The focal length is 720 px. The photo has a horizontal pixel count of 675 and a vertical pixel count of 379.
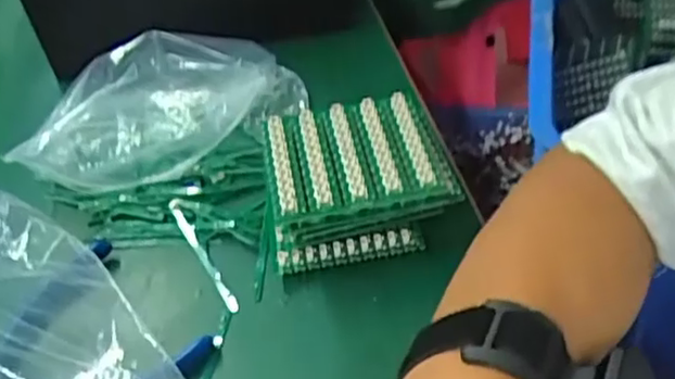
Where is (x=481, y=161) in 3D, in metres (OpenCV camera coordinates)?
(0.191, -0.037, 0.948)

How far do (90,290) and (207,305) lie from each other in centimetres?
6.2

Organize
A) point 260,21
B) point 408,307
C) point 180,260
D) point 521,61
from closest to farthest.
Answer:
point 408,307
point 180,260
point 260,21
point 521,61

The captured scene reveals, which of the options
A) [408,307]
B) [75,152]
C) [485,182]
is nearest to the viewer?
[408,307]

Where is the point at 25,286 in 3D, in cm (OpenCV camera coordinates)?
(-14.3, 4.4, 34.1)

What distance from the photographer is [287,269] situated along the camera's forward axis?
0.392 metres

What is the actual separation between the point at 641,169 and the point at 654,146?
13 millimetres

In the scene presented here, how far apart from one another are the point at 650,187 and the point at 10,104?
1.237 metres

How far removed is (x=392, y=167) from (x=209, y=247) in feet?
0.387

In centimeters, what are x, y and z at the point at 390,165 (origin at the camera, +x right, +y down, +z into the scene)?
(2.8, -1.3, 38.3)

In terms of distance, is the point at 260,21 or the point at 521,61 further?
the point at 521,61

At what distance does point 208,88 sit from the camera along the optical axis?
1.565ft

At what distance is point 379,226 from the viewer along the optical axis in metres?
0.387

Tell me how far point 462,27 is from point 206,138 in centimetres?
95.6

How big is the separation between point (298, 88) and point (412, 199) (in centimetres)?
16.9

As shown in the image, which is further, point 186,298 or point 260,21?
point 260,21

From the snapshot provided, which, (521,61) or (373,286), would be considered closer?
(373,286)

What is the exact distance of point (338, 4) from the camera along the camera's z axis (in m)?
0.697

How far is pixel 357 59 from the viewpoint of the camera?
624 mm

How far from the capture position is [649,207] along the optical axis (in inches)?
12.72

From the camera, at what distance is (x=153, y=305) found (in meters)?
0.401

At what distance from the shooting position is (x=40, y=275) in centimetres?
34.5

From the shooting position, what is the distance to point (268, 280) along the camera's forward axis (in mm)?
394
